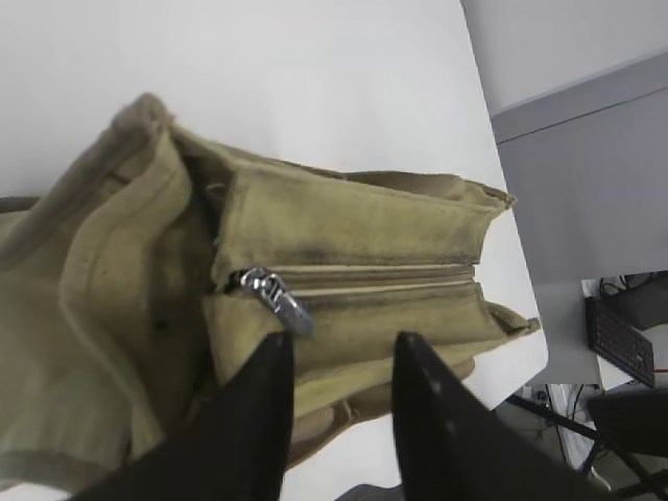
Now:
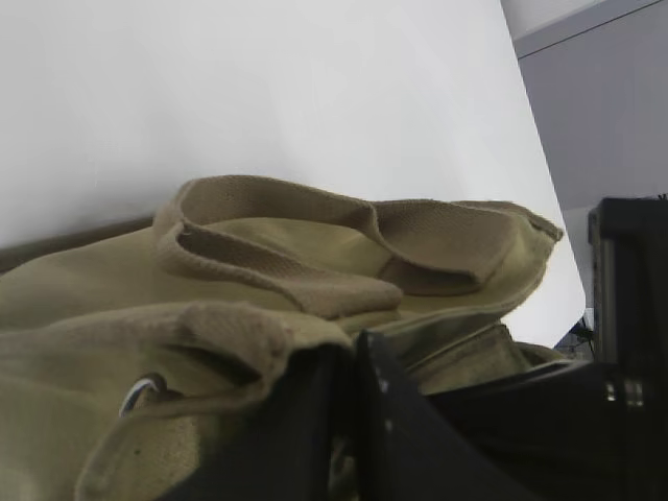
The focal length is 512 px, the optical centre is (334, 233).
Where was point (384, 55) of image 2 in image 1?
[388, 101]
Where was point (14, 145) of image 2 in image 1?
[112, 91]
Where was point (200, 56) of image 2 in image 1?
[249, 65]
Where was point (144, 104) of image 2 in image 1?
[205, 88]
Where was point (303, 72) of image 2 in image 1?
[323, 96]
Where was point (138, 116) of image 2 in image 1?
[200, 95]
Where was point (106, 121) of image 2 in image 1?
[177, 92]
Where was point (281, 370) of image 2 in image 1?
moved
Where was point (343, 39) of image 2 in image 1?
[357, 80]
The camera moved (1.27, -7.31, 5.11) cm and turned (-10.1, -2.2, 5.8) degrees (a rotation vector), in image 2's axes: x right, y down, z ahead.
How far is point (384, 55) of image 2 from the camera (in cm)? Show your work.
In image 1: (388, 101)
Lens distortion: small
Corrected for the turn = (388, 101) rotated by (10.1, 2.2, -5.8) degrees = (393, -8)
Shift in y = -8 - 55 = -63 px
Pixels from centre = -8 - 233 = -241 px
Depth = (focal length * move down - pixels from centre * move ahead) / shift = (512 * (-7.31) - (-241) * 5.11) / (-63) = (-3742.72 - (-1231.51)) / (-63) = -2511.21 / (-63) = 39.9 cm
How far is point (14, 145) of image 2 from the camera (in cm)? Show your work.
In image 1: (112, 91)
Lens distortion: small
Corrected for the turn = (112, 91) rotated by (10.1, 2.2, -5.8) degrees = (103, 15)
Shift in y = 15 - 145 = -130 px
Pixels from centre = 15 - 233 = -218 px
Depth = (focal length * move down - pixels from centre * move ahead) / shift = (512 * (-7.31) - (-218) * 5.11) / (-130) = (-3742.72 - (-1113.98)) / (-130) = -2628.74 / (-130) = 20.2 cm
